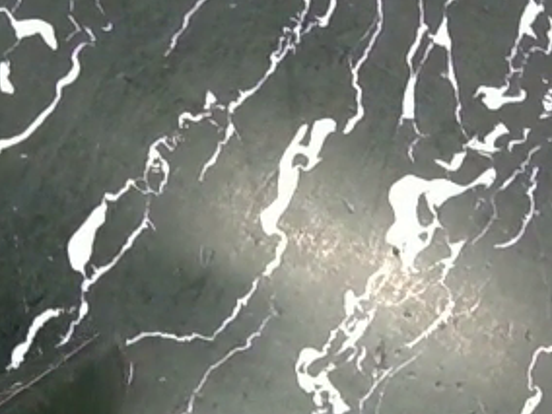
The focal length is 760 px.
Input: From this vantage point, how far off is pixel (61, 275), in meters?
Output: Roughly 0.291 meters from the viewpoint.
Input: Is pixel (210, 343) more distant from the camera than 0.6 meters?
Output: no
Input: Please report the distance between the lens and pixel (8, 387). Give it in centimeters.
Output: It's roughly 11.3 centimeters from the lens.
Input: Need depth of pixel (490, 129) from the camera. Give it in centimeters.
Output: The camera is 32.3 centimeters from pixel (490, 129).
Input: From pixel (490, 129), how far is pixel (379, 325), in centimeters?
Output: I get 9.7 centimeters.
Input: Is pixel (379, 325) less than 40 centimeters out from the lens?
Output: yes
